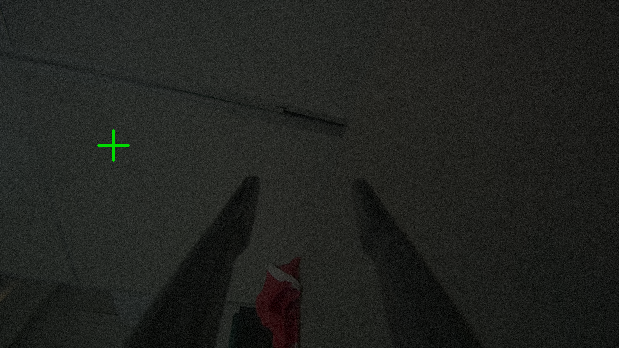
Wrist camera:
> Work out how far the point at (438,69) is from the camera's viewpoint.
20.8 centimeters.
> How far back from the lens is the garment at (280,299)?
53.2 centimeters.
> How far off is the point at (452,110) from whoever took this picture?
18.4 centimeters.
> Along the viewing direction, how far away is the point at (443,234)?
17.6 centimeters.
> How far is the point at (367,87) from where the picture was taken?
37.8 centimeters.
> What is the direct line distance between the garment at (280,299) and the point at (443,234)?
46.1 centimeters.
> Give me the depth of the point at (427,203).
19.5 centimeters.
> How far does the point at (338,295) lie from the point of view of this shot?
32.4 centimeters.
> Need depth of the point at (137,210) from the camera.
89.9 centimeters.
